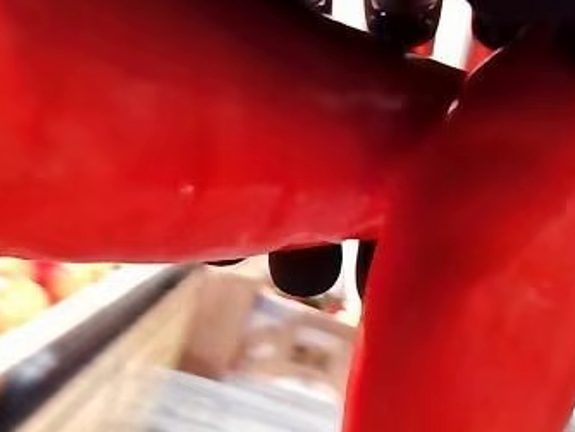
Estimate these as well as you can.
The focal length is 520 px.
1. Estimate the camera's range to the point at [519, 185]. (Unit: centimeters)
6.9 centimeters, roughly.
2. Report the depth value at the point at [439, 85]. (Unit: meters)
It's about 0.091 meters away.
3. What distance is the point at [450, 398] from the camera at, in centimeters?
It's 7.5 centimeters away.
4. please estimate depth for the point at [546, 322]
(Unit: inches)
Around 2.9 inches.
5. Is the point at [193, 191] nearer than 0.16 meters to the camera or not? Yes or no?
yes
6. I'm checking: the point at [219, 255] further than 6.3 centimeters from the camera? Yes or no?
yes
